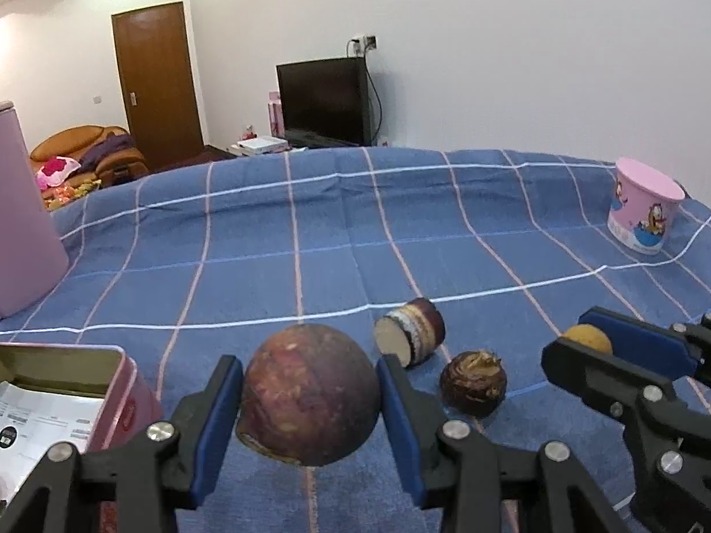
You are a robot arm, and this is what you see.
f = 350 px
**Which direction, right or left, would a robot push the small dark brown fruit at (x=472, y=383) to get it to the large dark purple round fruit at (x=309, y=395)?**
Left.

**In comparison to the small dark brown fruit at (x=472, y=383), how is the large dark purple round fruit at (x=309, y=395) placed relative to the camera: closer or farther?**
Closer.

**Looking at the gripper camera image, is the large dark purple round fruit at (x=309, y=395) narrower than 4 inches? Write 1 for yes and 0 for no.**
1

